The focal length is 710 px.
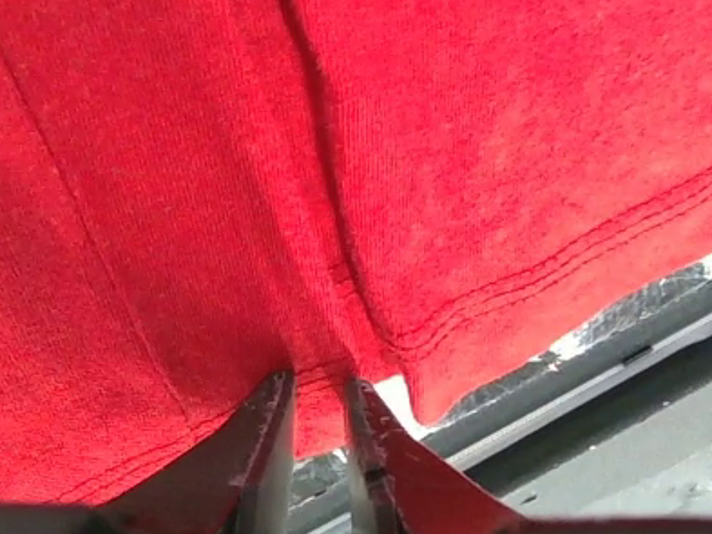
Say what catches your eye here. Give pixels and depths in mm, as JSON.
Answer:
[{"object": "hem", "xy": [595, 276], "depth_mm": 155}]

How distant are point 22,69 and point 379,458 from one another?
0.07 meters

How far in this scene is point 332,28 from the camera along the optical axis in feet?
0.35

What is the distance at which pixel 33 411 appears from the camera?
0.12m

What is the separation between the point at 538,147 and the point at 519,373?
81mm

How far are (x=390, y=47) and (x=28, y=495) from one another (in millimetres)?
107

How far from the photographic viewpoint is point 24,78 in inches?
3.77

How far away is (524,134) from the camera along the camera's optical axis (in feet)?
0.43

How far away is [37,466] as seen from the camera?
13.0 cm

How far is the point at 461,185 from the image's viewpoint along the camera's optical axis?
12.9 cm

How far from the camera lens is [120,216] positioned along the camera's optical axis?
11.2 centimetres

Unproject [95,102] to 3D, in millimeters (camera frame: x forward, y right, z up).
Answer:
(101, -37, 24)

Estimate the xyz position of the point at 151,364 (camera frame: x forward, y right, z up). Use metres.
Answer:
(0.129, -0.038, -0.018)

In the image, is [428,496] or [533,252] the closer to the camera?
[428,496]

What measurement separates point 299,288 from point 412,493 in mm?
54

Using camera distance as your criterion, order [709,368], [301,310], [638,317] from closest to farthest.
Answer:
[301,310] < [638,317] < [709,368]

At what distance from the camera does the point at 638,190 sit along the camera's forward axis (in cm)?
15.0

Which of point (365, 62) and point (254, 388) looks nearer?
point (365, 62)
